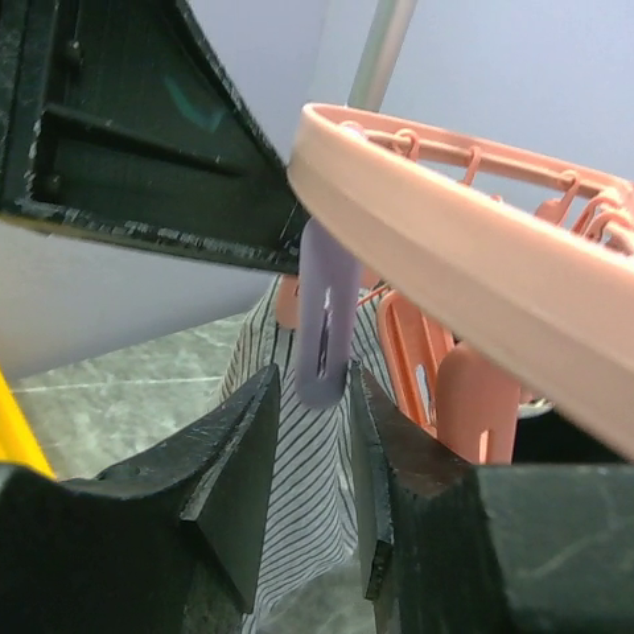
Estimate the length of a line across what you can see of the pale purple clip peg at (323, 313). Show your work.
Actual size ~ 1.5 cm
Opposite edges: (299, 312), (355, 316)
Apparent size = sqrt((355 - 299)**2 + (316 - 312)**2) = 56 px
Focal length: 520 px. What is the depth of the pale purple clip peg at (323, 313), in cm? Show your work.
Depth = focal length * actual size / apparent size = 520 * 1.5 / 56 = 13.9 cm
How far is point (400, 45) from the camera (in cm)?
29.1
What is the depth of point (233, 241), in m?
0.138
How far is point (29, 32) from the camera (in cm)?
10.4
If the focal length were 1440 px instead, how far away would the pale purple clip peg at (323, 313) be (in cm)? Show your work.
Depth = focal length * actual size / apparent size = 1440 * 1.5 / 56 = 38.6 cm
